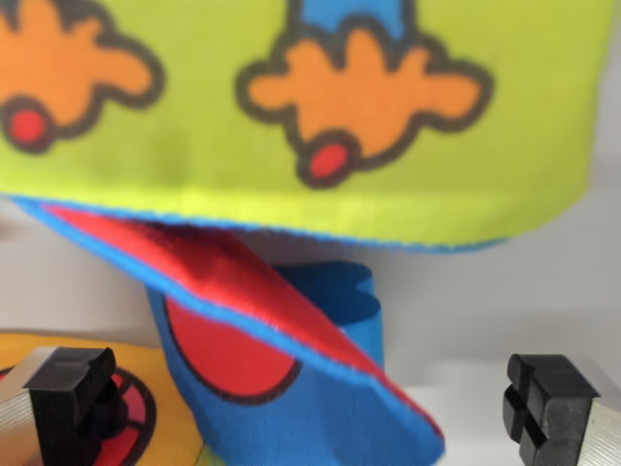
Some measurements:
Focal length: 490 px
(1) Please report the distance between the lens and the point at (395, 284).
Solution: ~13.1 centimetres
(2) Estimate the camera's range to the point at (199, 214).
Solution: ~4.7 centimetres
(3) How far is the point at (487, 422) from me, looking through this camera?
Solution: ~14.4 centimetres
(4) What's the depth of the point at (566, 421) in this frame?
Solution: ~9.6 centimetres
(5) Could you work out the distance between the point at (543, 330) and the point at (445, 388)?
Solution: ~3.1 centimetres
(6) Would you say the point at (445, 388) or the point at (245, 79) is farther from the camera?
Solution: the point at (445, 388)
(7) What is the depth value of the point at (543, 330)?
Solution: ~13.5 centimetres
